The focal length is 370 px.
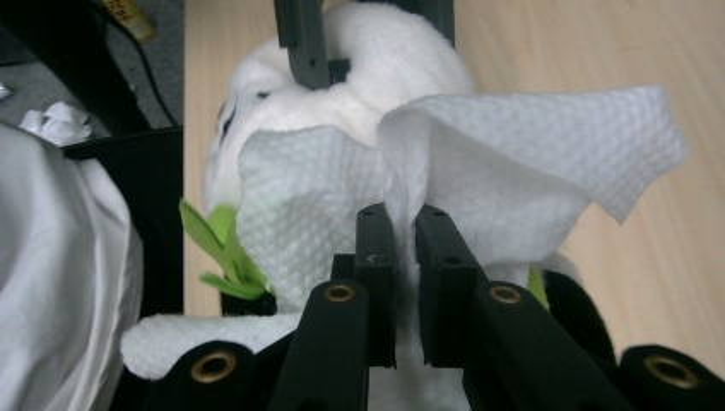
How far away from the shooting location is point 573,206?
12.0 centimetres

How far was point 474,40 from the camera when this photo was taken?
27.6 centimetres

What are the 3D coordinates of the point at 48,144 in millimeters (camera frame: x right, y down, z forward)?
(-276, -54, 324)

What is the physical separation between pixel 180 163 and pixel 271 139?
0.997 ft

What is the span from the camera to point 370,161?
0.120 metres

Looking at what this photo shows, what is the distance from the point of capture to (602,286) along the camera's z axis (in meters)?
0.221

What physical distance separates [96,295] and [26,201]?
86 millimetres

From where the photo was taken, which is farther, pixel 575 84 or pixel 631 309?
pixel 575 84

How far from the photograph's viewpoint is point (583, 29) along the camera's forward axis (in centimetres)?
27.7

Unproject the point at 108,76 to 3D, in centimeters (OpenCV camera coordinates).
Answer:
(-29.6, -15.1, 43.1)

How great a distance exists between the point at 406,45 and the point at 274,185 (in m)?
0.089

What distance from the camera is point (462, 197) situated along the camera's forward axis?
12.1 cm

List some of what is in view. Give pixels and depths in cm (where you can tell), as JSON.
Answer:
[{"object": "green leafy sprig", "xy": [223, 249]}, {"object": "white paper wipe", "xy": [479, 163], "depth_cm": 11.2}]

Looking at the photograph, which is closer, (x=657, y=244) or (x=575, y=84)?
(x=657, y=244)

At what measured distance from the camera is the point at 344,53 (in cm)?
16.1

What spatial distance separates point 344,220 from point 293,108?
2.36 inches

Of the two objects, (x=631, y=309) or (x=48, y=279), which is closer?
(x=631, y=309)

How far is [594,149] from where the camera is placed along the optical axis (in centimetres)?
11.0
